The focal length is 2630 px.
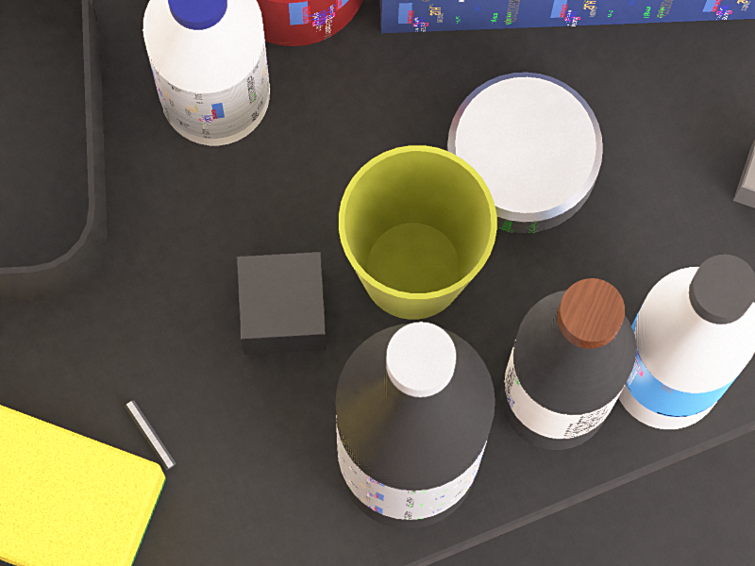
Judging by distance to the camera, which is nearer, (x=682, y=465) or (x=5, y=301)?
(x=5, y=301)

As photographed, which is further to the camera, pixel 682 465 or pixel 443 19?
pixel 682 465

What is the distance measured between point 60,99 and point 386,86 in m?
0.183

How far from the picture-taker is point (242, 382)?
144.1cm

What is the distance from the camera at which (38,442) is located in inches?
54.88

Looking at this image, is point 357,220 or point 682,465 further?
point 682,465

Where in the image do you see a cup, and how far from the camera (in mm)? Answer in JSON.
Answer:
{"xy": [416, 228], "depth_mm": 1457}

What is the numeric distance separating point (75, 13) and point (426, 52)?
19.9 cm

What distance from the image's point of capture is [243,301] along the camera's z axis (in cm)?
140.5

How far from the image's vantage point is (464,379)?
121.7 centimetres

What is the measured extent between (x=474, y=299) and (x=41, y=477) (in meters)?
0.257

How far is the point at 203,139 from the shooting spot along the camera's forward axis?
145.9 centimetres

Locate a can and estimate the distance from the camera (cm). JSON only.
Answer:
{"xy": [529, 148], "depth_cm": 143.5}

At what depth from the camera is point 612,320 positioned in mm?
1215

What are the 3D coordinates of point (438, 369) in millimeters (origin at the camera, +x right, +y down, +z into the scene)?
(26, 37, 1138)

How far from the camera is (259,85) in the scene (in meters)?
1.412

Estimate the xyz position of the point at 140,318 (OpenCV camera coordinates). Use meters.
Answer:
(-0.131, 0.020, 1.449)

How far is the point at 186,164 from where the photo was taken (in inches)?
57.78

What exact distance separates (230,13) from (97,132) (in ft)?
0.455
